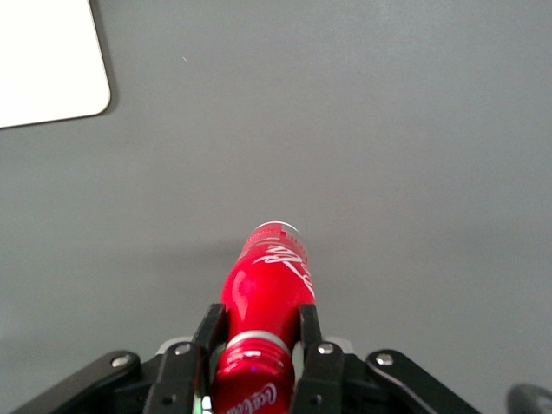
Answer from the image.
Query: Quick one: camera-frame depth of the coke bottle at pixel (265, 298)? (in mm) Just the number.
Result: 144
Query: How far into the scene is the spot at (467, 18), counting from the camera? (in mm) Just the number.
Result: 485
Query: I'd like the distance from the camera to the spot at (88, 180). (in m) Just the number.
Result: 0.578
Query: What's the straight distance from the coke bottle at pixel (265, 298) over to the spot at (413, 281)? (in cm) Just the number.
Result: 51.4
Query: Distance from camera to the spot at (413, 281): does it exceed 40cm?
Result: yes
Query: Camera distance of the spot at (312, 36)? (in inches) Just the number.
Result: 19.8
